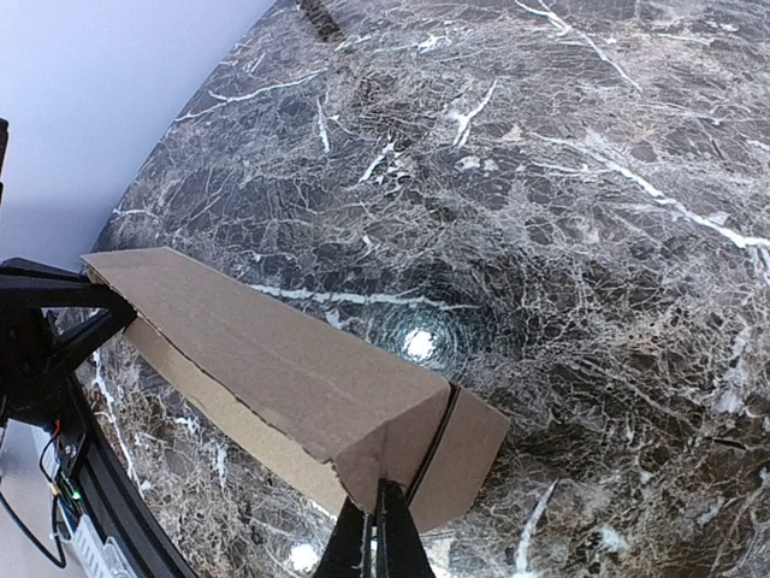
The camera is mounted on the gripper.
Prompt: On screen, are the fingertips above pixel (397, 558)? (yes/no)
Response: Yes.

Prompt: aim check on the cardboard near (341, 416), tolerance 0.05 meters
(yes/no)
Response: Yes.

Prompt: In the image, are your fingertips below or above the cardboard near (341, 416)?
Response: Below.

